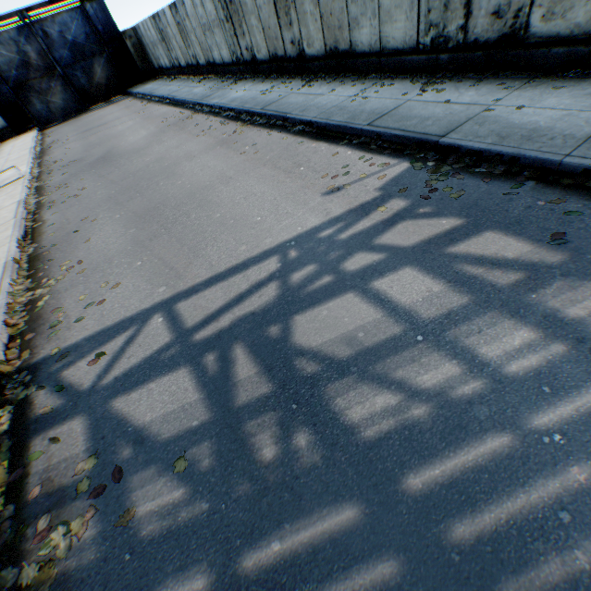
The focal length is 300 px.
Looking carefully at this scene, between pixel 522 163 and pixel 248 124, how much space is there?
7983 millimetres

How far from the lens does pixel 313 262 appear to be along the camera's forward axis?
162 inches

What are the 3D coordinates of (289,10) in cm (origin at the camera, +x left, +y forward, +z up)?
(22, 1001, 962)

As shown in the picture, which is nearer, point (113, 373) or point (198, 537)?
point (198, 537)

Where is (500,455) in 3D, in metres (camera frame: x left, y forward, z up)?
(-1.48, 2.13, -1.16)

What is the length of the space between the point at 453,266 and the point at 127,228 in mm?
6442

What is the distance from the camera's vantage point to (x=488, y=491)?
6.62ft

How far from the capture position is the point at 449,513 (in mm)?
1996

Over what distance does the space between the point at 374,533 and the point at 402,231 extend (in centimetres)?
336

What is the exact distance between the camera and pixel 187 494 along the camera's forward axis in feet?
8.24

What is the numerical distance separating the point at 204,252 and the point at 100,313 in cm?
186

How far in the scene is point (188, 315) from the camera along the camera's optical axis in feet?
13.3

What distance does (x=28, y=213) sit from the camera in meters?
9.24

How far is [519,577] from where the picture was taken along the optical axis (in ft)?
5.67

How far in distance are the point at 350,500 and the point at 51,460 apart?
309cm

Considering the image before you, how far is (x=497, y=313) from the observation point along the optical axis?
9.45 feet

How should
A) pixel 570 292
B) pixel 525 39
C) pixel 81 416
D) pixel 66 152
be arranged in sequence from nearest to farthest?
pixel 570 292, pixel 81 416, pixel 525 39, pixel 66 152

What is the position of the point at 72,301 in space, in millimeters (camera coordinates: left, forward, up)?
(3827, 5088, -95)

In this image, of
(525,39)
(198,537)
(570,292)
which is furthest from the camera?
(525,39)

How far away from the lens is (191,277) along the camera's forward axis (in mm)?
4644

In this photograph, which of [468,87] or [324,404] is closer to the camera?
[324,404]

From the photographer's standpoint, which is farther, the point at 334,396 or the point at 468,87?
the point at 468,87

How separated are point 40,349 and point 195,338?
2.66 metres
